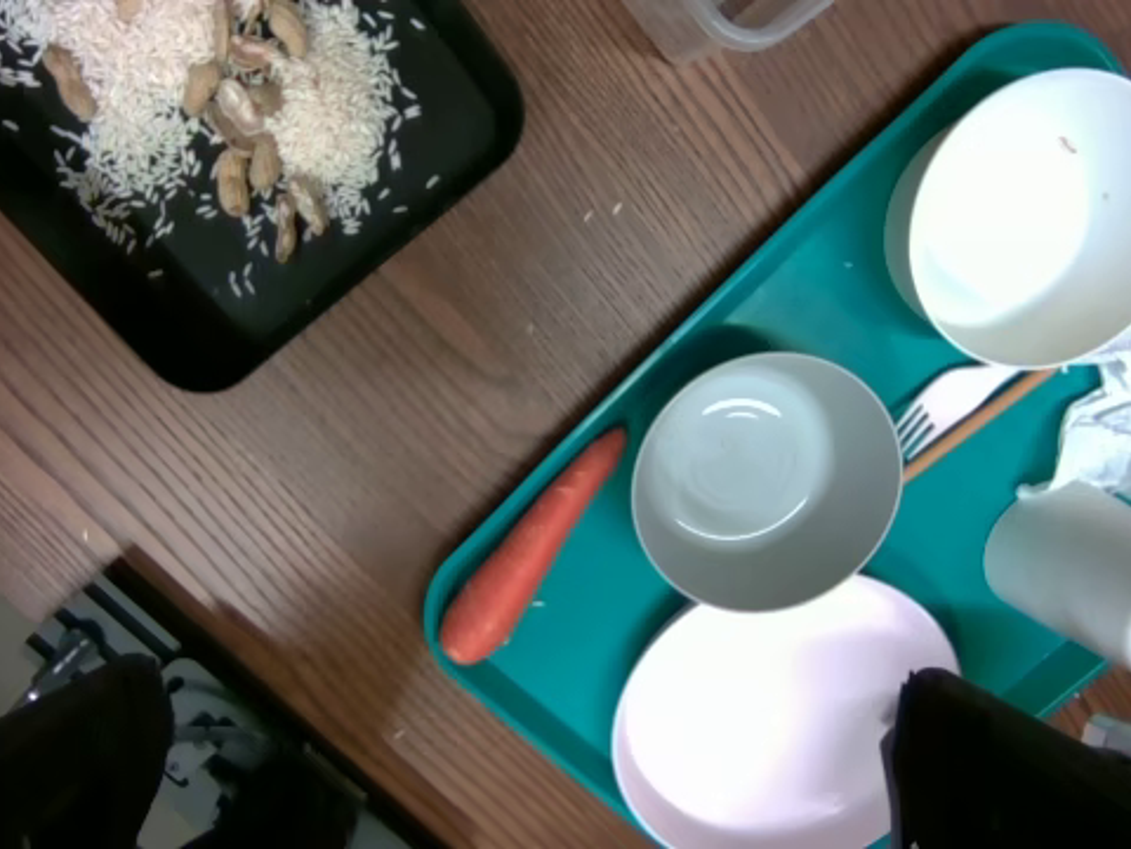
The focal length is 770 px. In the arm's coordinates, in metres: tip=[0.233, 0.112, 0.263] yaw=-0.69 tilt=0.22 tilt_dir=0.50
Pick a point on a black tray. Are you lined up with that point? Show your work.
Black tray: pixel (206, 333)
Spot straight below the gripper: (484, 353)
Gap right in the picture: about -0.126 m
Gap up in the picture: about 0.010 m
Picture right, in the arm's axes = (cos(yaw), sin(yaw)) = (cos(-0.69), sin(-0.69)) = (0.771, -0.637)
Picture up, in the arm's axes = (-sin(yaw), cos(yaw)) = (0.637, 0.771)
Move = gap right * picture right + gap up * picture up = -0.126 * (0.771, -0.637) + 0.010 * (0.637, 0.771) = (-0.091, 0.088) m
Target = tip + move = (0.233, 0.112) + (-0.091, 0.088) = (0.142, 0.200) m
Length of the move = sqrt((-0.091)^2 + 0.088^2) = 0.127 m
Lined up (within 0.02 m)? 0.127 >= 0.02, so no
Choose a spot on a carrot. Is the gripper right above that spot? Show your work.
Carrot: pixel (493, 600)
Spot straight below the gripper: (484, 353)
Gap right in the picture: about 0.003 m
Gap up in the picture: about -0.112 m
Picture right, in the arm's axes = (cos(yaw), sin(yaw)) = (cos(-0.69), sin(-0.69)) = (0.771, -0.637)
Picture up, in the arm's axes = (-sin(yaw), cos(yaw)) = (0.637, 0.771)
Move = gap right * picture right + gap up * picture up = 0.003 * (0.771, -0.637) + (-0.112) * (0.637, 0.771) = (-0.069, -0.088) m
Target = tip + move = (0.233, 0.112) + (-0.069, -0.088) = (0.164, 0.024) m
Length of the move = sqrt((-0.069)^2 + (-0.088)^2) = 0.112 m
Lined up (within 0.02 m)? 0.112 >= 0.02, so no
